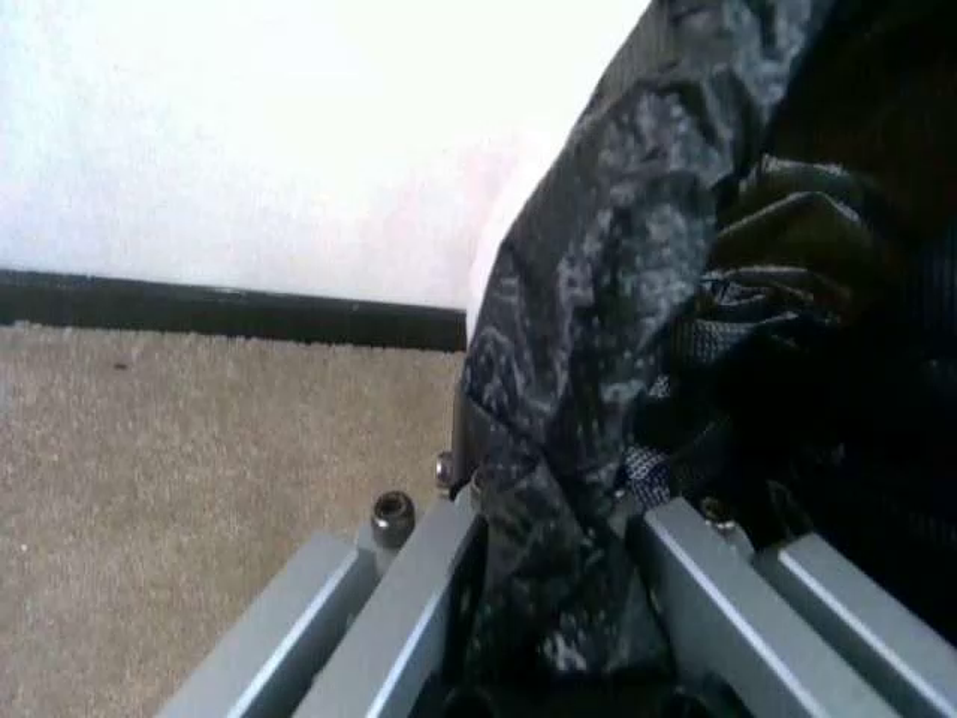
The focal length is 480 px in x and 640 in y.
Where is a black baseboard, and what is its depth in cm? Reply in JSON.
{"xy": [54, 299], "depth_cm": 41.0}
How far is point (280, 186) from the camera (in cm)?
38.3
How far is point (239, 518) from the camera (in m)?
0.425
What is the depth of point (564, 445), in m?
0.080
